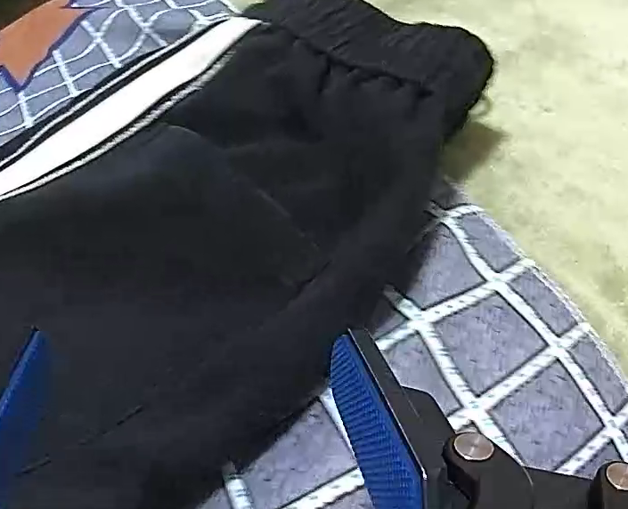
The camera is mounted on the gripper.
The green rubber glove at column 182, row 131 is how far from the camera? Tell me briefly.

There isn't a green rubber glove in this view.

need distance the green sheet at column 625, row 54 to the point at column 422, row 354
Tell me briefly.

That's roughly 28.7 cm.

